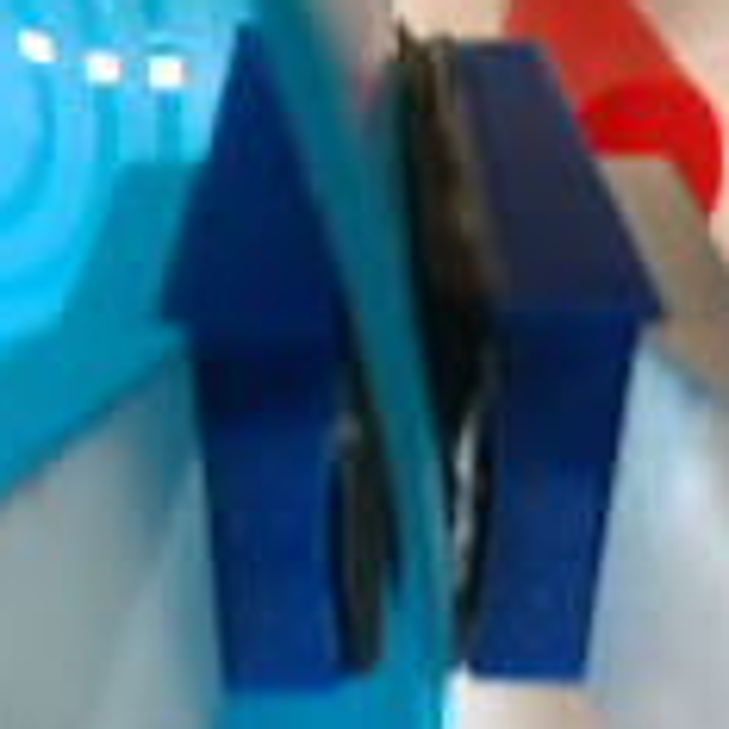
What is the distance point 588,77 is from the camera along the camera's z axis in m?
0.249

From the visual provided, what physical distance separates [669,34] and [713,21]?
1.7 centimetres

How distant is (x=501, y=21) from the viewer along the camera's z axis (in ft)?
1.008

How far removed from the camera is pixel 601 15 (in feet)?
0.880

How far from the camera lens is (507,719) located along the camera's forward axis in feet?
1.310

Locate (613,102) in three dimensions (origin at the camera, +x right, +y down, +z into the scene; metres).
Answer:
(0.103, -0.081, 0.320)

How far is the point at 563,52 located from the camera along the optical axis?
267mm

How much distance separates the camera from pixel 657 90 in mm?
297

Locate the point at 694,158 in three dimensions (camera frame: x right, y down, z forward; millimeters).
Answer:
(118, -55, 278)

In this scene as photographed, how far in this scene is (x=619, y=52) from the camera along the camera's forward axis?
251mm

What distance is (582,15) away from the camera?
273 mm

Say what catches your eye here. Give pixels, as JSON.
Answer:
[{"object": "bowl", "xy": [59, 214]}]
